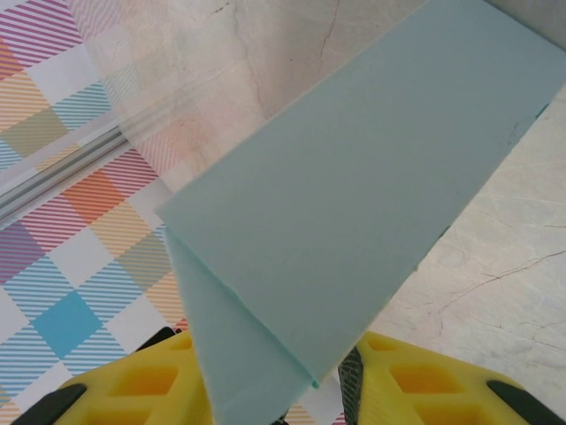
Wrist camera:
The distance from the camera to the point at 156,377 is 7.0 centimetres.
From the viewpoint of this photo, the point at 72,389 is 6.1 centimetres away.
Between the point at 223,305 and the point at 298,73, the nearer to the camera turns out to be the point at 223,305.
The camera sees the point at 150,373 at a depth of 7.0 centimetres.
